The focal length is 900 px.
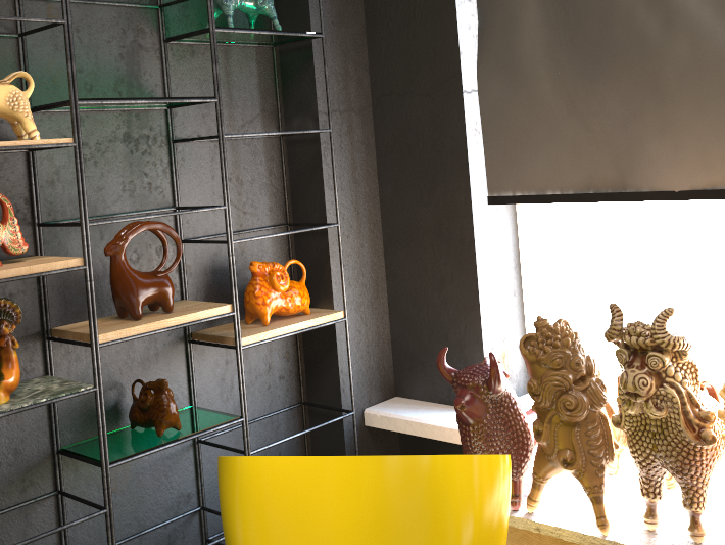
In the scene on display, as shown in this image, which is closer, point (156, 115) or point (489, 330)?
point (156, 115)

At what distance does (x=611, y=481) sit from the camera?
105 inches

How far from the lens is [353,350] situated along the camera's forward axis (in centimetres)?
342

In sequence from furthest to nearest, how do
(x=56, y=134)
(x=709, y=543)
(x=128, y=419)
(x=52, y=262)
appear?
(x=128, y=419) → (x=56, y=134) → (x=52, y=262) → (x=709, y=543)

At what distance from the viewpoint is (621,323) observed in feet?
7.18

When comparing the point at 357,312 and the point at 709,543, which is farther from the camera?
the point at 357,312

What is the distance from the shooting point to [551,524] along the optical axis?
2419 millimetres

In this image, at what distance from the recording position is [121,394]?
291 centimetres

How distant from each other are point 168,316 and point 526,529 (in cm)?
118

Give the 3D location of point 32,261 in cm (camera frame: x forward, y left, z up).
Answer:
(250, 91, 3)

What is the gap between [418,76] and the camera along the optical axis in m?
3.28

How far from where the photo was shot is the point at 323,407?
3405mm

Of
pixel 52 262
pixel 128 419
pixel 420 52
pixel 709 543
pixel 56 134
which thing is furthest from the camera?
pixel 420 52

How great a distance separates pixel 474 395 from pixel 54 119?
147 cm

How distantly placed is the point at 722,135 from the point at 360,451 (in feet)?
5.68

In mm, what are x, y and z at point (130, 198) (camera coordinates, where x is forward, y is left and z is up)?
(2894, 746, 236)

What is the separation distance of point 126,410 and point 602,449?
1469 mm

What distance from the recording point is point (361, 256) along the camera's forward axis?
344 centimetres

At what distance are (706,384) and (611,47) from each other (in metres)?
1.04

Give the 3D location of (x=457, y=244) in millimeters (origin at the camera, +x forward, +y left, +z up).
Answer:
(3279, -345, 101)

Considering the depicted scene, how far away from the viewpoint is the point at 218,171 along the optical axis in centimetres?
315

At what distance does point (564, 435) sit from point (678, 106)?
1.02m

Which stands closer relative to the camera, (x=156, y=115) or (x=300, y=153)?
(x=156, y=115)
